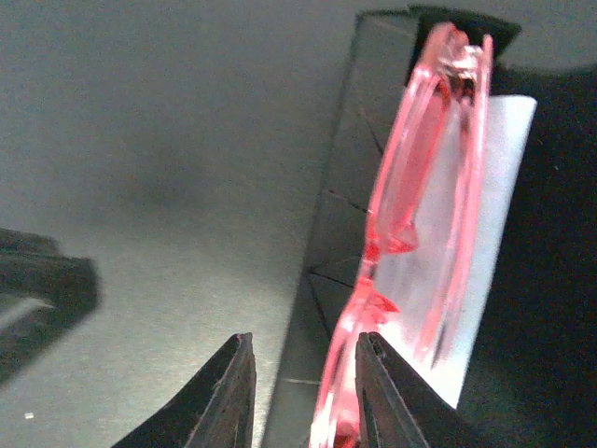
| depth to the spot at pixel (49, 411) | 6.4 inches |
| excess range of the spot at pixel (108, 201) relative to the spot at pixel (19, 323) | 2.8 inches |
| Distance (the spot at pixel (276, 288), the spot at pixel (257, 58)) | 3.7 inches |
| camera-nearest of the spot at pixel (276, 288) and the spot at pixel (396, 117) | the spot at pixel (396, 117) |
